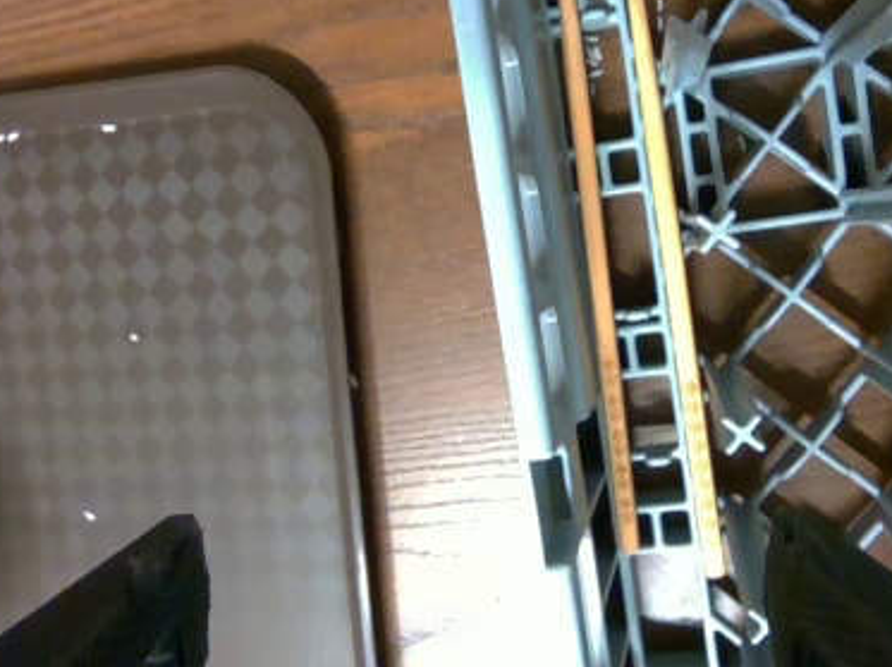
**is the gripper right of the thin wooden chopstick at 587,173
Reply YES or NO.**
NO.

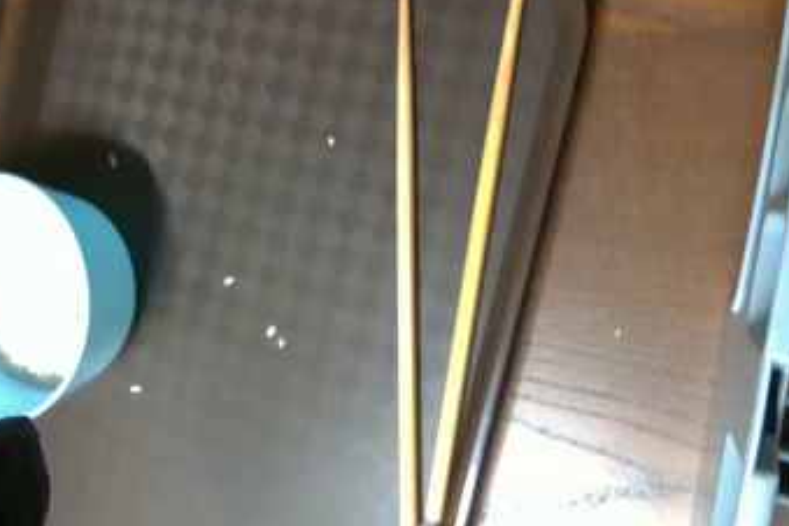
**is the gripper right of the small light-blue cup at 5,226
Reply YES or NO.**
YES.

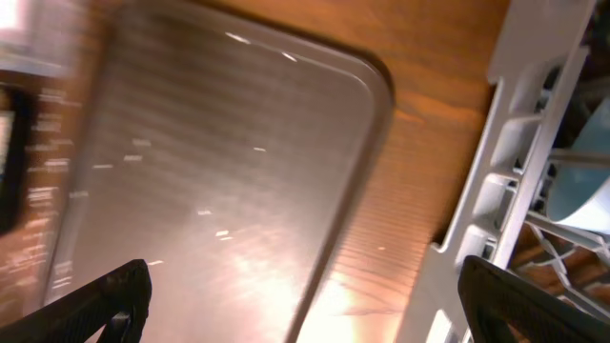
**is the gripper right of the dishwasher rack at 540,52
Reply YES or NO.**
NO.

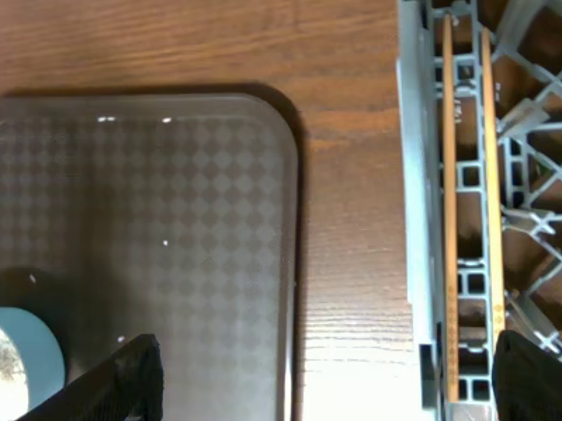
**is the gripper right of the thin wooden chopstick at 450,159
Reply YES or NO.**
NO.

